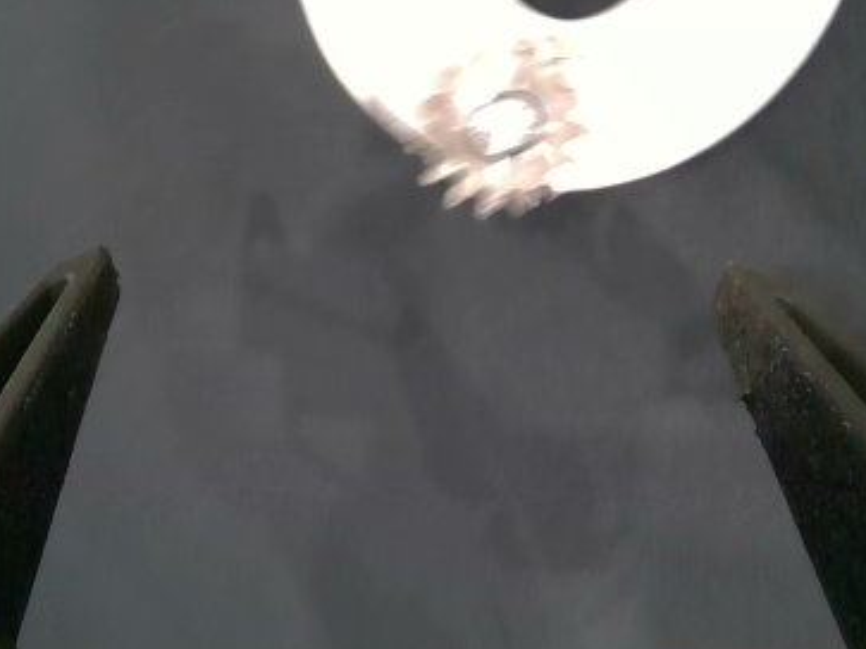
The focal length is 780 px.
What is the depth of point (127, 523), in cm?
26.3
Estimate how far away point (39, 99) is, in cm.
22.3
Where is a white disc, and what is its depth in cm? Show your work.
Position in the image: (666, 68)
Endpoints: (318, 44), (814, 44)
Size in the image = 814 - 318 = 496 px
Real size ~ 13.1 cm
Depth = focal length * real size / size in the image = 780 * 13.1 / 496 = 20.6 cm
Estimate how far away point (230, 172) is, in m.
0.226
